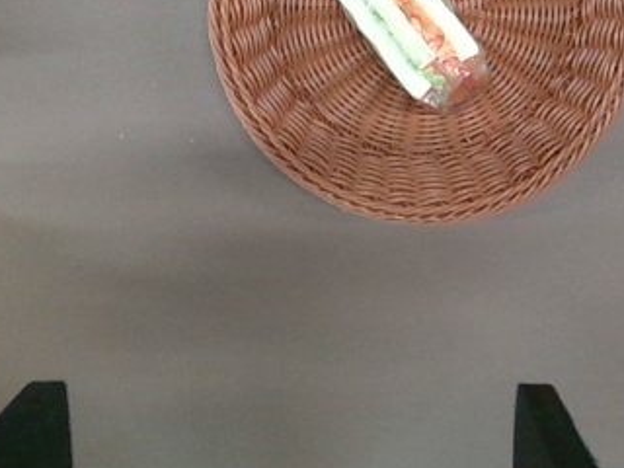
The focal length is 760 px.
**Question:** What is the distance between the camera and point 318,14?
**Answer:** 53.1 centimetres

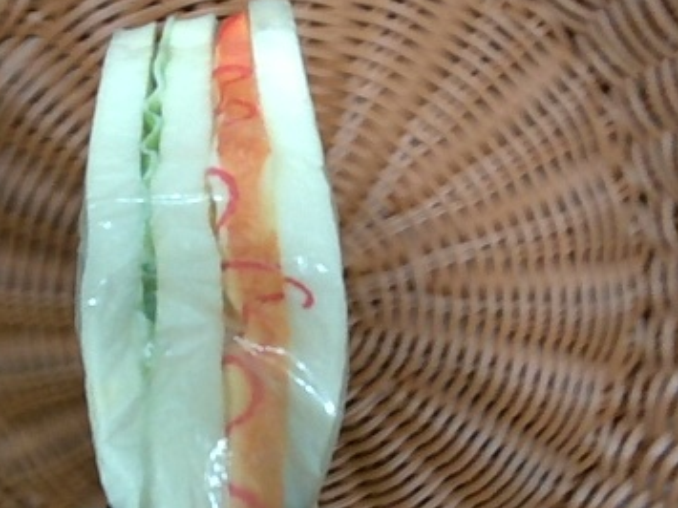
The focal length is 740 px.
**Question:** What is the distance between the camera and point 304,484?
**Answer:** 12.9 centimetres

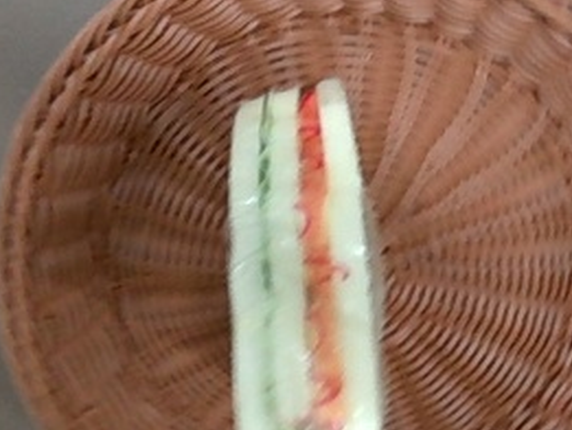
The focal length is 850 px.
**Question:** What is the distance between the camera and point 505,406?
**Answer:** 39.9 centimetres

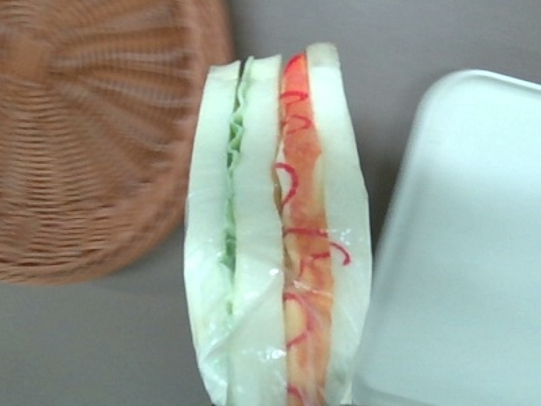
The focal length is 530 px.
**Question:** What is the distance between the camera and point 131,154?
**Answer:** 37.4 centimetres

